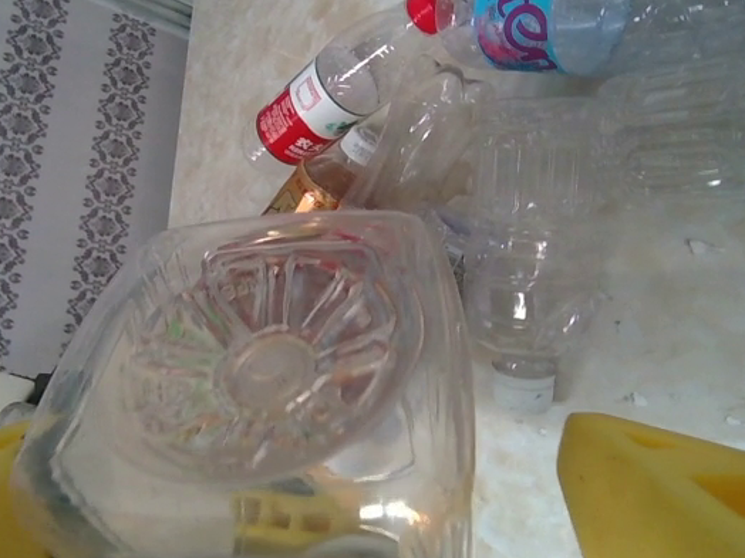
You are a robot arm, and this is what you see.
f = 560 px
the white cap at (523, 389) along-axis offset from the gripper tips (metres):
0.17
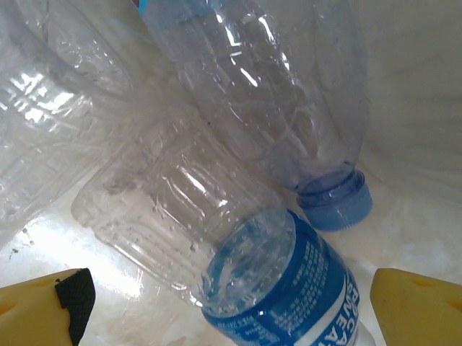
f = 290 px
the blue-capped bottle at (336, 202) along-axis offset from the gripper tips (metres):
0.04
